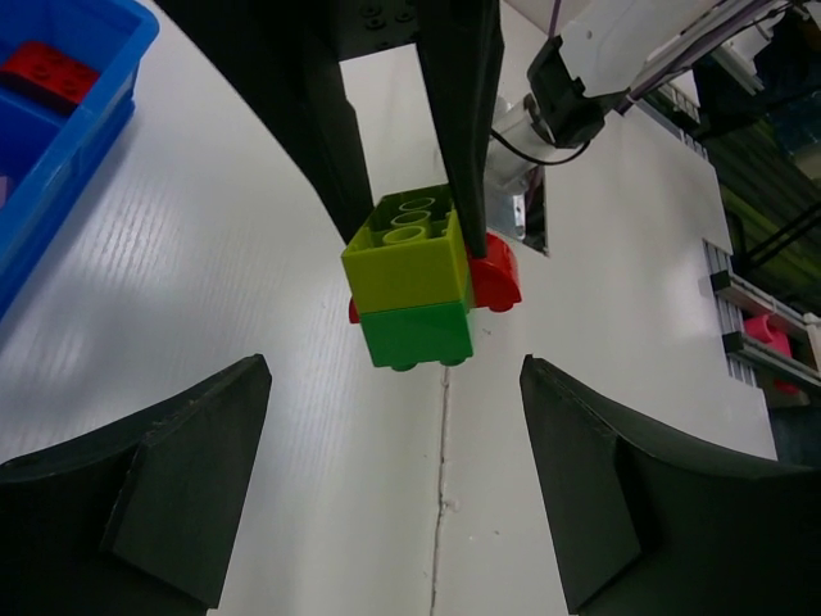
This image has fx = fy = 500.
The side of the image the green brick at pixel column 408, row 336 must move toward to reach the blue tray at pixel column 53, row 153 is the left.
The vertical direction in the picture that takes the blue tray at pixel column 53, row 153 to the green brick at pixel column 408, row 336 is down.
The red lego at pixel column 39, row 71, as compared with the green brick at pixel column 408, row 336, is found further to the left in the image.
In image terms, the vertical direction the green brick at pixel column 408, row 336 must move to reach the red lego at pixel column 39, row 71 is up.
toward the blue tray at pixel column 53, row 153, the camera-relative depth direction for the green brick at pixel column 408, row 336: farther
